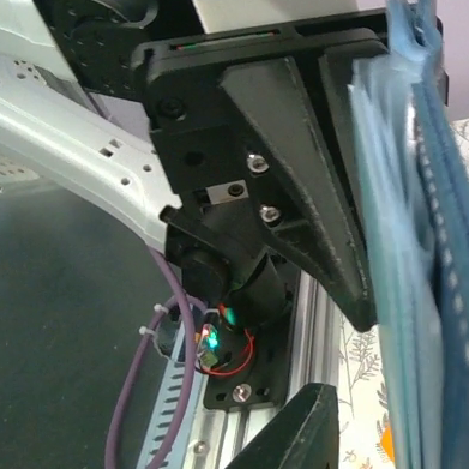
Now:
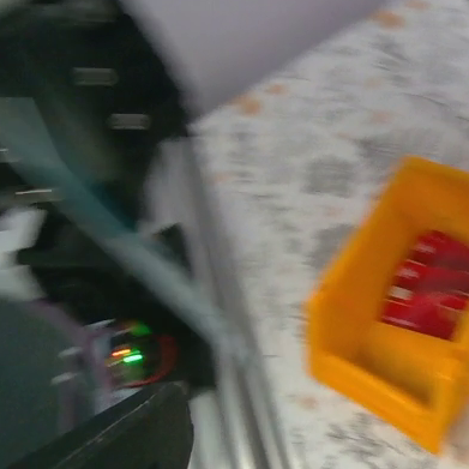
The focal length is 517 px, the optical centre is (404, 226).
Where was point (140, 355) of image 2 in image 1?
[217, 342]
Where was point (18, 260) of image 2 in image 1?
[160, 214]
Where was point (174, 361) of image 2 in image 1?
[247, 363]
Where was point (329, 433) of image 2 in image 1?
out of view
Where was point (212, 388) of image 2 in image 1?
[276, 403]
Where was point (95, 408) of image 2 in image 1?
[158, 375]
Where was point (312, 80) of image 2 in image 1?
out of view
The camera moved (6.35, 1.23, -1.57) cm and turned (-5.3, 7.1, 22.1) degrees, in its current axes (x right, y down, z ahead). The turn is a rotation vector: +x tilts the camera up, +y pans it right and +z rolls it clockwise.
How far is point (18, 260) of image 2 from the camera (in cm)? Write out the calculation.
Match in image 1: (160, 214)
Lens distortion: too large to triangulate
Estimated depth ≈ 36.1 cm
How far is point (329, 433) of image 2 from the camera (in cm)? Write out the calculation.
Match in image 1: out of view, so can't triangulate
Estimated depth ≈ 38.9 cm
